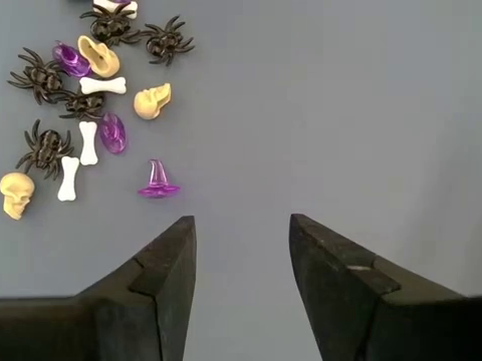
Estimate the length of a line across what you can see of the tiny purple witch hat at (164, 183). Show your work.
True span ≈ 1.8 cm
Opposite edges: (150, 178), (179, 189)
Span in the image = √((179 - 150)² + (189 - 178)²) = 31 px
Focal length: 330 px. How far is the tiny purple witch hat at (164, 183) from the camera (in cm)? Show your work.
Distance from the camera = focal length · true span / span in the image = 330 · 1.8 / 31 = 19.2 cm
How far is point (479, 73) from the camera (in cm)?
22.1
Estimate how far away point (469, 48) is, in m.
0.22
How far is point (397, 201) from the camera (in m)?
0.21
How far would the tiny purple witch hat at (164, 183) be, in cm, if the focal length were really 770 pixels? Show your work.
Distance from the camera = focal length · true span / span in the image = 770 · 1.8 / 31 = 44.7 cm
